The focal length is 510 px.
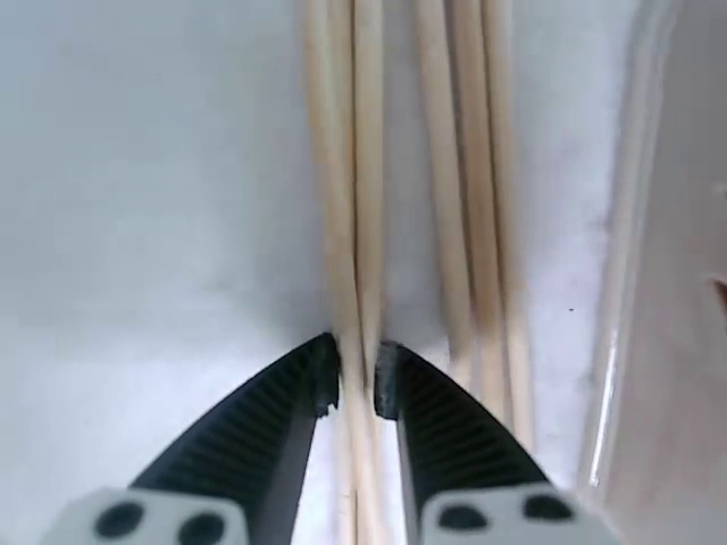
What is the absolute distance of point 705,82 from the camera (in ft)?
0.411

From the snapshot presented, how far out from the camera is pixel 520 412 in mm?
144

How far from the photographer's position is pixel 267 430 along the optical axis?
10.0cm

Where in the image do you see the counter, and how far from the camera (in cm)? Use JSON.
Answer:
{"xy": [147, 226], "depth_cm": 13.3}

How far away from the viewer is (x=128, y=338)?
144 millimetres

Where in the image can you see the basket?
[670, 294]

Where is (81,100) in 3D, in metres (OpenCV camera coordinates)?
(-0.068, -0.040, 0.120)

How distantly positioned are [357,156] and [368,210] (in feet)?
0.043

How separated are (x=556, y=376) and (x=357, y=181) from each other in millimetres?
80

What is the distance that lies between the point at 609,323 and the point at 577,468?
0.044 meters

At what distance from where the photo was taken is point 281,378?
0.378ft

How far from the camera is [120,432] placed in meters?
0.153

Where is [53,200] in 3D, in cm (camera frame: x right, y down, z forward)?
(-7.9, -1.8, 12.7)

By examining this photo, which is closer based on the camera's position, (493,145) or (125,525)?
(125,525)

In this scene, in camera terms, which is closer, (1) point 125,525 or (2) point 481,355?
(1) point 125,525

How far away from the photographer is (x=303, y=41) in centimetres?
11.8

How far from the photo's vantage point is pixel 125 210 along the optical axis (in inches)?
5.13

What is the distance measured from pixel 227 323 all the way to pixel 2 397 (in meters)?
0.067
